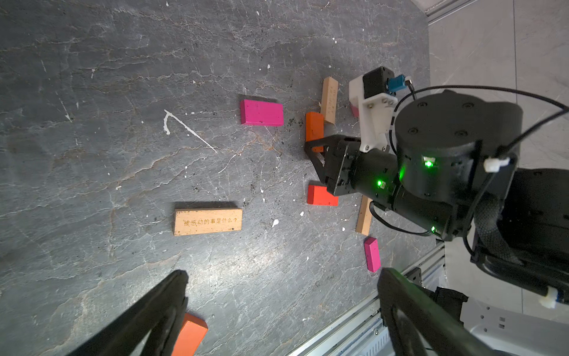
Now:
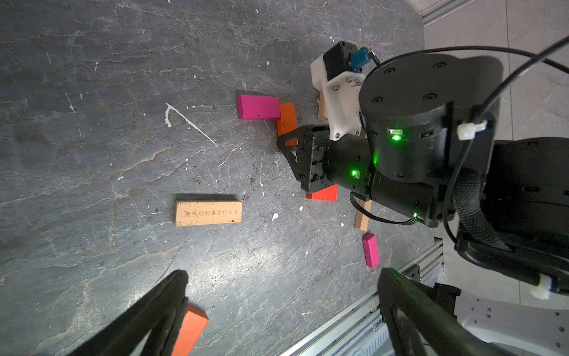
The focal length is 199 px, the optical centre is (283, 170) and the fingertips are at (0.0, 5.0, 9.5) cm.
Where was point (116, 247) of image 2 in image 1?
[114, 258]
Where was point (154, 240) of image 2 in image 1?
[153, 250]
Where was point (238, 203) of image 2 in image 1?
[238, 210]
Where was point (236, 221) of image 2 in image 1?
[235, 229]
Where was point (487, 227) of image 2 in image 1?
[503, 244]
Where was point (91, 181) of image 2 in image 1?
[88, 191]
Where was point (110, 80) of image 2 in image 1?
[107, 88]
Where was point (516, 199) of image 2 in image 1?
[526, 220]
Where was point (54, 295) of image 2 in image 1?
[51, 307]
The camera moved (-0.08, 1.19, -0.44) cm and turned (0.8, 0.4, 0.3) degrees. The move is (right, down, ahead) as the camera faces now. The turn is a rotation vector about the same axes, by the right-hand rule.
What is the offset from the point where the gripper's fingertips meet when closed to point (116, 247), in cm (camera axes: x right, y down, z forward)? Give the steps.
In image 1: (114, 258)
Lens distortion: small, but non-square pixels can throw off triangulation
Estimated depth ≈ 19.4 cm
Right of the camera ≈ -16.4 cm
Down from the camera ≈ 7.1 cm
Offset = (right, down, depth) − fingertips = (-16.4, 7.1, 19.4) − (0.0, 5.0, 9.5) = (-16.4, 2.1, 9.9) cm
Would closing now pinch that exact spot? no
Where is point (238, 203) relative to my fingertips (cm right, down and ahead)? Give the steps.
In image 1: (238, 210)
Lens distortion: small
With the camera's turn undone = (238, 210) rotated by (-0.8, -0.4, -0.3) degrees = (237, 213)
Shift in y = 213 − 203 = 10 px
Pixels from centre = 213 − 170 = 43 px
Depth = (focal length × move down − pixels from centre × move ahead) / shift = (199 × 1.19 − 43 × (-0.44)) / 10 = (236.81 − (-18.92)) / 10 = 255.73 / 10 = 25.6 cm
Right of the camera ≈ -5.9 cm
Down from the camera ≈ 3.9 cm
Offset = (right, down, depth) − fingertips = (-5.9, 3.9, 25.6) − (0.0, 5.0, 9.5) = (-5.9, -1.1, 16.1) cm
Would closing now pinch that exact spot? no
